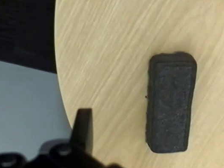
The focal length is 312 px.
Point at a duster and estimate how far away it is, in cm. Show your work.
Pixel: (172, 101)
Edges: (147, 101), (191, 103)
Span in the image = sqrt((191 - 147)^2 + (103 - 101)^2) = 44 px
Actual span: about 5.0 cm
Depth = focal length * actual span / span in the image = 312 * 5.0 / 44 = 35.5 cm
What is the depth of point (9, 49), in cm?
107.1
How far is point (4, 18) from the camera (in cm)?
103.3
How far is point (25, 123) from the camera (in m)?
0.731
